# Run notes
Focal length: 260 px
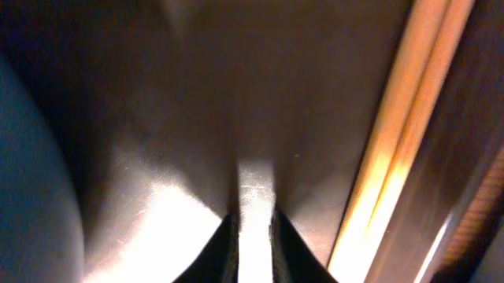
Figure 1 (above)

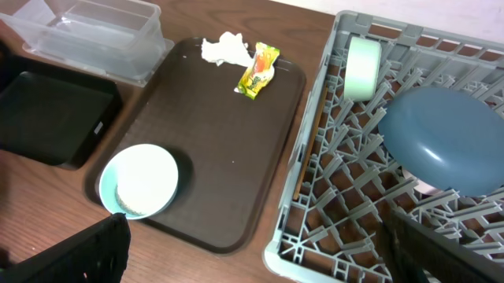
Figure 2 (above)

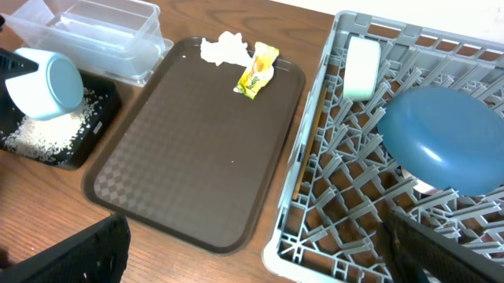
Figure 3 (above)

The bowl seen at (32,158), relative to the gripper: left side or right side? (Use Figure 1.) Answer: I'm going with left.
